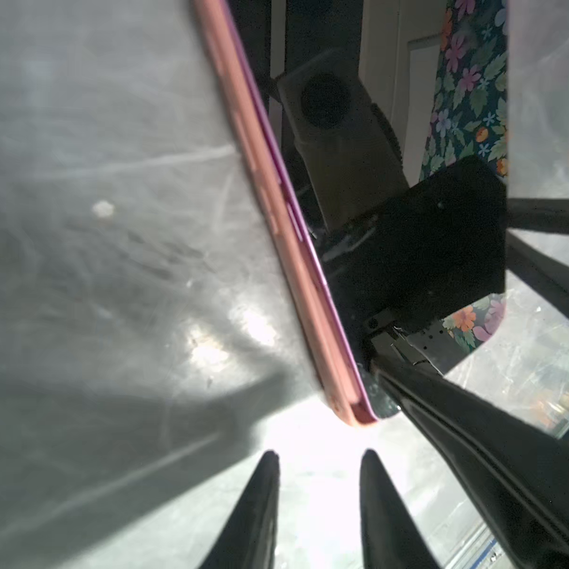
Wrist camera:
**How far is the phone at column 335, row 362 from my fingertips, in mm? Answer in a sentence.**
The gap from the gripper tips to the phone at column 335, row 362 is around 30mm.

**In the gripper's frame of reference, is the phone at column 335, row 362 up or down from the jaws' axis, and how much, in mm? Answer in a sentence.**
The up/down offset of the phone at column 335, row 362 from the tool axis, in the end effector's frame, is 24mm up.

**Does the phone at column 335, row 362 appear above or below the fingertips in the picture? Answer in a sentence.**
In the picture, the phone at column 335, row 362 is above the fingertips.

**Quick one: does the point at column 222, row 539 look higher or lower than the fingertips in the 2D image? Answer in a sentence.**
The point at column 222, row 539 is lower in the 2D image.

